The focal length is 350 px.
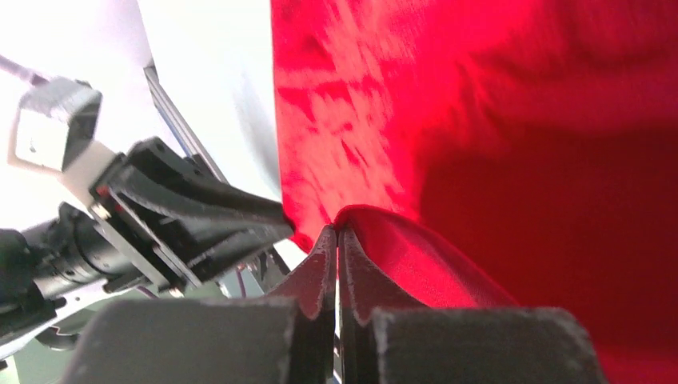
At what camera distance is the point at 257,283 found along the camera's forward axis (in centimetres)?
50.3

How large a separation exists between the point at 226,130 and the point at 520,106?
0.300m

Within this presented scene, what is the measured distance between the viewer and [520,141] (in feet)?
0.356

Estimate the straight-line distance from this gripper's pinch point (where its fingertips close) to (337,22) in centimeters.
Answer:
9.1

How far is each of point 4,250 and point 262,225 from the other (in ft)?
0.518

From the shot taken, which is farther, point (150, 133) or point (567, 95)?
point (150, 133)

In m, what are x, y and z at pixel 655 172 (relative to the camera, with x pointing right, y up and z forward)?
(0.078, 0.005, 0.085)

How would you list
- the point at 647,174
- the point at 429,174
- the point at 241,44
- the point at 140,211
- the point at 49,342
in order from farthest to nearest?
the point at 49,342, the point at 241,44, the point at 140,211, the point at 429,174, the point at 647,174

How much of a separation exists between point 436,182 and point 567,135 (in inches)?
2.14

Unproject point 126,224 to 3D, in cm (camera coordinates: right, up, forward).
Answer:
(-14.3, -2.1, 22.7)

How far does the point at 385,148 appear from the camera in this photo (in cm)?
16.2

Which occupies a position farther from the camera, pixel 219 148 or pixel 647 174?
pixel 219 148

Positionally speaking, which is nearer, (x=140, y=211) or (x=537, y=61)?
(x=537, y=61)

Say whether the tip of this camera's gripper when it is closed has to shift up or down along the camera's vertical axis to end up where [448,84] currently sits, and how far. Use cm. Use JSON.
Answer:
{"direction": "up", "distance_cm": 5.5}

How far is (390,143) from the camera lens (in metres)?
0.158

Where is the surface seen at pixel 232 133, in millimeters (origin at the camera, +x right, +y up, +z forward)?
(-108, 58, 338)

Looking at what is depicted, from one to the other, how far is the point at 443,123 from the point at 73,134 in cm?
20.5

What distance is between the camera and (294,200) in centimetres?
24.5

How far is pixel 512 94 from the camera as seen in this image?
10.4cm

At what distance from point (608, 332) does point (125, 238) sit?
0.835ft

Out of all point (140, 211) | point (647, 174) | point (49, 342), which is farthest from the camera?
point (49, 342)

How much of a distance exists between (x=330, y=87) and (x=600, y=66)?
116mm

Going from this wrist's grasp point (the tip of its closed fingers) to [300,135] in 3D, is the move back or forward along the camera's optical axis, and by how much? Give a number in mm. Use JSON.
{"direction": "forward", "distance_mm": 58}

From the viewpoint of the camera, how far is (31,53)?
469 mm

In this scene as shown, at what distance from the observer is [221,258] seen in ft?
0.842

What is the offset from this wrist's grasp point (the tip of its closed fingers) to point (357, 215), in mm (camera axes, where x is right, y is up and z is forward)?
(8, 7, -1)

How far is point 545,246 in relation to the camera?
0.381ft
